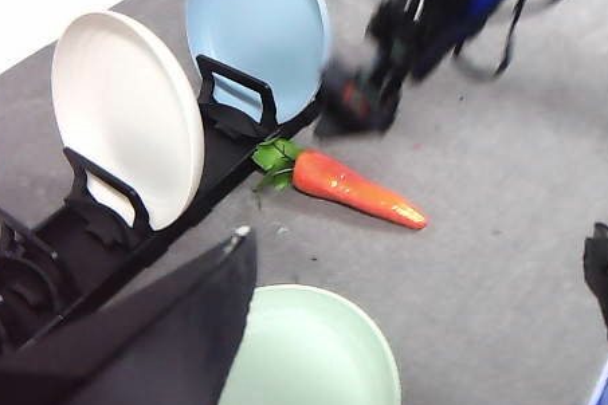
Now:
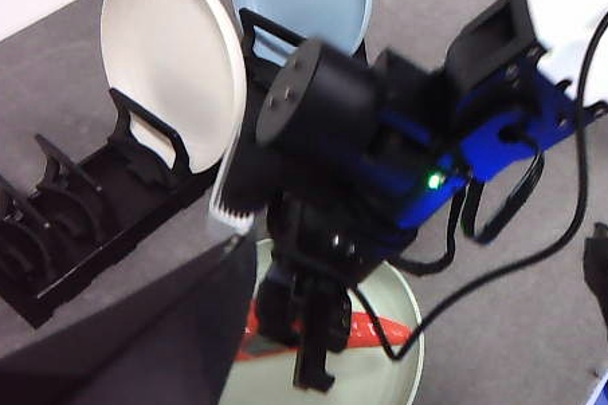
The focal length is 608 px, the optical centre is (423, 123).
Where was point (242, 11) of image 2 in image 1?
[199, 58]
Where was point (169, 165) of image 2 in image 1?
[129, 223]
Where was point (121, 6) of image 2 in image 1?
[71, 62]
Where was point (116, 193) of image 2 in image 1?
[74, 257]
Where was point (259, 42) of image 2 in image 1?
[219, 87]
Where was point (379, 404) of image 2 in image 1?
out of view
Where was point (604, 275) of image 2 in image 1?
on the gripper
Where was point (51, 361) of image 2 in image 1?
on the gripper
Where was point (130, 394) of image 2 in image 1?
on the gripper
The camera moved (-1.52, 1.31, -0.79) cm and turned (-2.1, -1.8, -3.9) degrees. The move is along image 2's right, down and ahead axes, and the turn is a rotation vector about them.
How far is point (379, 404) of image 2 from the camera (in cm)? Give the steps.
In image 1: out of view, so can't triangulate
Depth ≈ 43.8 cm
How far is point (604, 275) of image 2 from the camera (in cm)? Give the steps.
In image 1: it moves with the camera, so can't triangulate
Depth ≈ 12.2 cm
